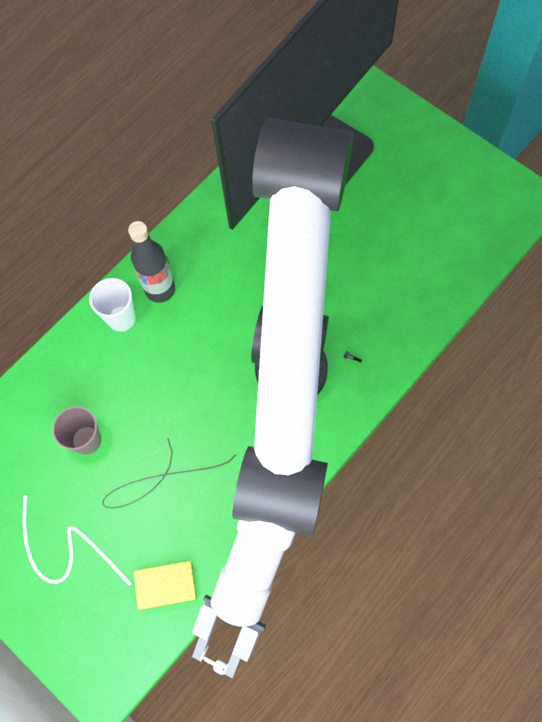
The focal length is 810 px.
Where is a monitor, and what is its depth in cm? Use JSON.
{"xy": [301, 88], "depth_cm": 137.5}
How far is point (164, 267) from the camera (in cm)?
145.0
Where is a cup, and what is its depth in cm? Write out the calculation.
Location: (77, 431)
Edges: (54, 421), (101, 437)
Size in the image = √((101 − 54)² + (437 − 421)²) = 50 px
Real size ≈ 8.4 cm
Depth = focal length × real size / size in the image = 810 × 8.4 / 50 = 136.1 cm
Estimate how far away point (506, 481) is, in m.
2.129
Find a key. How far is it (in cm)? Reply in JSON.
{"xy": [217, 665], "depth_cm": 117.2}
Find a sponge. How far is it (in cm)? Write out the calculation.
Location: (165, 585)
Edges: (136, 590), (193, 580)
Size in the image = √((193 − 136)² + (590 − 580)²) = 58 px
Real size ≈ 9.7 cm
Depth = focal length × real size / size in the image = 810 × 9.7 / 58 = 135.5 cm
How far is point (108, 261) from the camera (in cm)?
239.1
